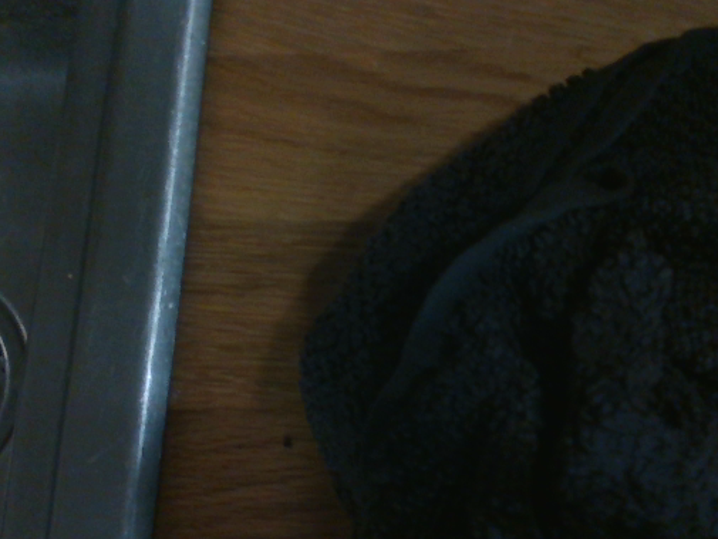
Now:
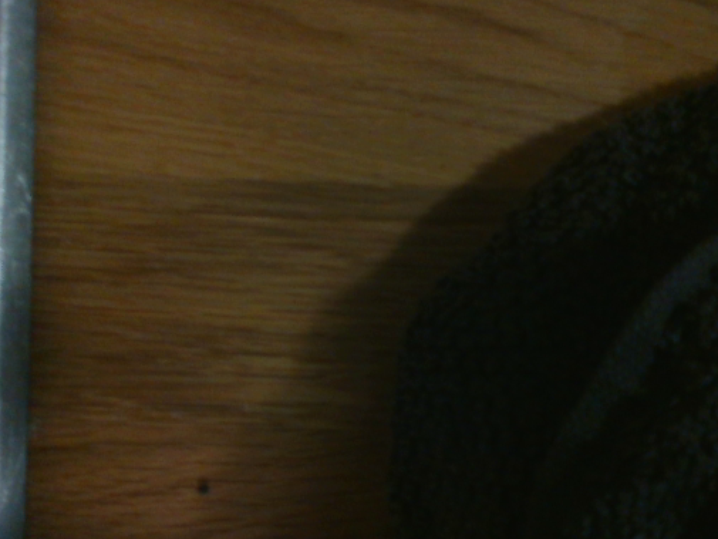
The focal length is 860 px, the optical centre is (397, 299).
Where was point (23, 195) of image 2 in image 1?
[180, 233]
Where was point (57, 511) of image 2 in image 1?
[186, 456]
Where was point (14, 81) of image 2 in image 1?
[182, 157]
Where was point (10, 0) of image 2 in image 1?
[183, 104]
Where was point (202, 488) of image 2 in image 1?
[287, 444]
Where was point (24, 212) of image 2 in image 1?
[180, 244]
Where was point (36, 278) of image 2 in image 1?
[186, 290]
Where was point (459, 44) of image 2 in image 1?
[492, 122]
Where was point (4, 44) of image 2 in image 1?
[177, 132]
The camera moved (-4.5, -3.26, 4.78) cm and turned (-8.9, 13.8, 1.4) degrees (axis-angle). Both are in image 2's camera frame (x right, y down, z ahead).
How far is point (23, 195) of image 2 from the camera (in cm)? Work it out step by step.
Match in image 1: (180, 233)
Lens distortion: small
Without the rotation = (180, 233) rotated by (8.9, -13.8, -1.4) degrees = (-73, 90)
Shift in y = 90 - 195 = -105 px
Pixels from centre = 90 - 299 = -209 px
Depth = (focal length × move down - pixels from centre × move ahead) / shift = (860 × (-3.26) - (-209) × 4.78) / (-105) = (-2803.6 - (-999.02)) / (-105) = -1804.58 / (-105) = 17.2 cm
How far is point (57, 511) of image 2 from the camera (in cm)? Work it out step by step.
Match in image 1: (186, 456)
Lens distortion: small
Without the rotation = (186, 456) rotated by (8.9, -13.8, -1.4) degrees = (-44, 336)
Shift in y = 336 - 511 = -175 px
Pixels from centre = 336 - 299 = 37 px
Depth = (focal length × move down - pixels from centre × move ahead) / shift = (860 × (-3.26) - 37 × 4.78) / (-175) = (-2803.6 - 176.86) / (-175) = -2980.46 / (-175) = 17.0 cm
